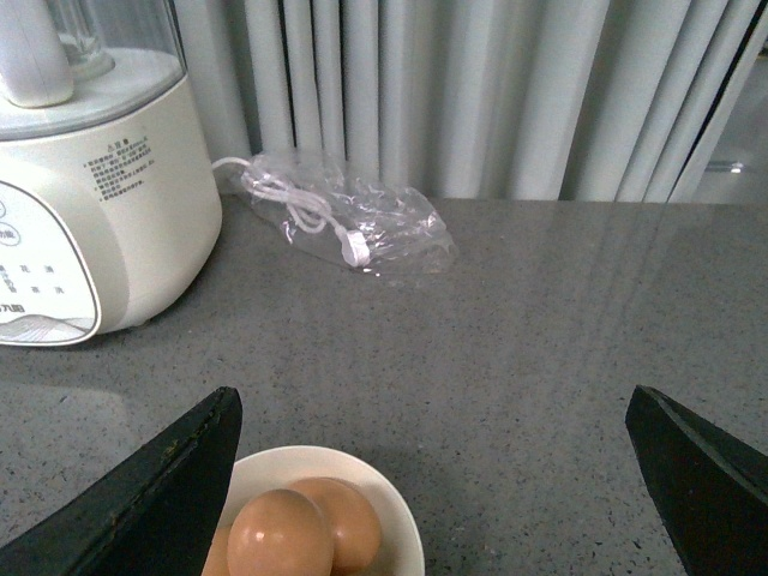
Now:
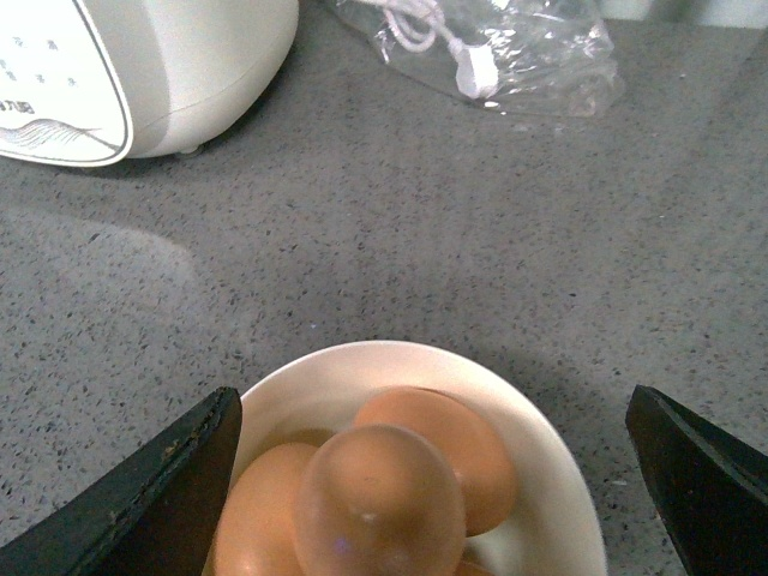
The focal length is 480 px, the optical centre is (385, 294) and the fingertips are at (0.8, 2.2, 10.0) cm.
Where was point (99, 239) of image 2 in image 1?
[67, 400]
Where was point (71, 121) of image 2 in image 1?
[53, 315]
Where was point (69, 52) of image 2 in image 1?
[60, 272]
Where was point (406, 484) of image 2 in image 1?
[293, 520]
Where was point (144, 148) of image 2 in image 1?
[107, 327]
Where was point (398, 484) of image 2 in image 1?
[288, 522]
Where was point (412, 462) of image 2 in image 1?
[297, 508]
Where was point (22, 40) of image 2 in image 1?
[27, 267]
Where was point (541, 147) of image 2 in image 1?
[405, 297]
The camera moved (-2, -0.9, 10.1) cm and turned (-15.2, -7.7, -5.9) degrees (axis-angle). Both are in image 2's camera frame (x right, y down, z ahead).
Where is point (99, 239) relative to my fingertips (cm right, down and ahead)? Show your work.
Match in image 1: (67, 400)
Lens distortion: small
Without the rotation = (67, 400) rotated by (15.2, 7.7, 5.9) degrees = (154, 241)
Parallax in x = 154 - 99 = 55 px
Pixels from centre = 154 - 385 = -231 px
Depth = (focal length * move right - pixels from centre * move ahead) / parallax = (480 * (-2) - (-231) * 10.1) / 55 = (-960 - (-2333.1)) / 55 = 1373.1 / 55 = 25.0 cm
Right of the camera ~ -15.1 cm
Down from the camera ~ -2.9 cm
From the fingertips = (right, down, depth) - fingertips = (-15.1, -2.9, 25.0) - (0.8, 2.2, 10.0) = (-15.9, -5.1, 15.0) cm
Would closing now pinch that exact spot? no
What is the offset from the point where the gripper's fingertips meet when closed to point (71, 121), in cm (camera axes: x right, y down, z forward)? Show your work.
Match in image 1: (53, 315)
Lens distortion: small
Without the rotation = (53, 315) rotated by (15.2, 7.7, 5.9) degrees = (138, 159)
Parallax in x = 138 - 71 = 67 px
Pixels from centre = 138 - 385 = -247 px
Depth = (focal length * move right - pixels from centre * move ahead) / parallax = (480 * (-2) - (-247) * 10.1) / 67 = (-960 - (-2494.7)) / 67 = 1534.7 / 67 = 22.9 cm
Right of the camera ~ -15.2 cm
Down from the camera ~ -8.3 cm
From the fingertips = (right, down, depth) - fingertips = (-15.2, -8.3, 22.9) - (0.8, 2.2, 10.0) = (-16.0, -10.5, 12.9) cm
Would closing now pinch that exact spot? no
